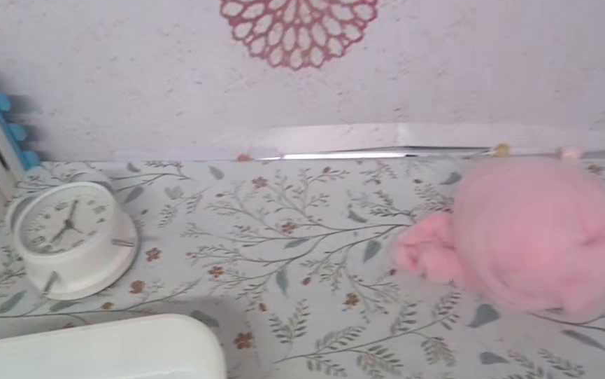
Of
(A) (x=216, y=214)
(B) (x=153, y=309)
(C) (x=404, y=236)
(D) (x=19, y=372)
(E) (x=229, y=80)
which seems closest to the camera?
(D) (x=19, y=372)

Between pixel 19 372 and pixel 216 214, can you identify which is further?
pixel 216 214

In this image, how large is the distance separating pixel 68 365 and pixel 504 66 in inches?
20.65

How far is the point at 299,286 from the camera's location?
1.484 ft

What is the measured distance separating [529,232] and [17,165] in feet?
1.833

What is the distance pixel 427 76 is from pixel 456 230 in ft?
0.662

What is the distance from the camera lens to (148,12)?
0.516 metres

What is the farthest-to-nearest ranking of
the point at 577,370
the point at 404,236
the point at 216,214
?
the point at 216,214, the point at 404,236, the point at 577,370

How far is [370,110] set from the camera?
1.955 ft

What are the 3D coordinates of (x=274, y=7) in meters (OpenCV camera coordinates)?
(-0.032, -0.173, 0.516)

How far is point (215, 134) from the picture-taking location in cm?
60.7

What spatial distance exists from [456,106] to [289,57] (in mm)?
205

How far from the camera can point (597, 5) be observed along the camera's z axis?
0.508 meters

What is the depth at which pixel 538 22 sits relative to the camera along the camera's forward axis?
52.1cm

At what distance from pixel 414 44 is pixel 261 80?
0.565 ft

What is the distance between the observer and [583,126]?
1.953 feet

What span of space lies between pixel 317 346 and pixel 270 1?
1.079ft

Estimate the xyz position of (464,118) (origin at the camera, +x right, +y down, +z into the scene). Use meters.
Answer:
(0.193, -0.075, 0.599)

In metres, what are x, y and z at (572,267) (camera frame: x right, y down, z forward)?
(0.203, 0.058, 0.368)

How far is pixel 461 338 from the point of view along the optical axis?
1.348ft

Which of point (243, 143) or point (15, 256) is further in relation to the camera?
point (243, 143)

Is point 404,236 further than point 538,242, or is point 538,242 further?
point 404,236

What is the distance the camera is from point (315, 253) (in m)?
0.479
